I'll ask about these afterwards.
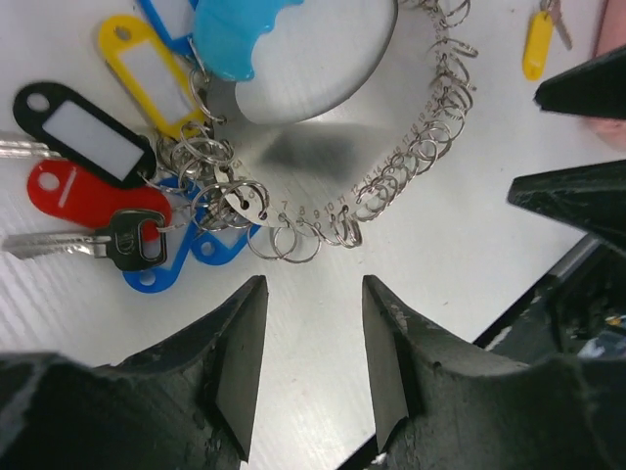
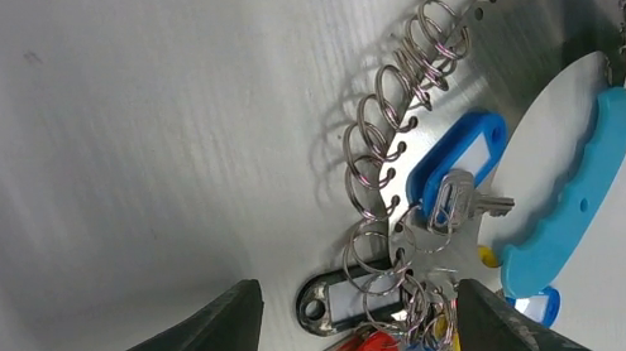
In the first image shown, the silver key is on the left.
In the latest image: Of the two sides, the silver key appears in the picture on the right.
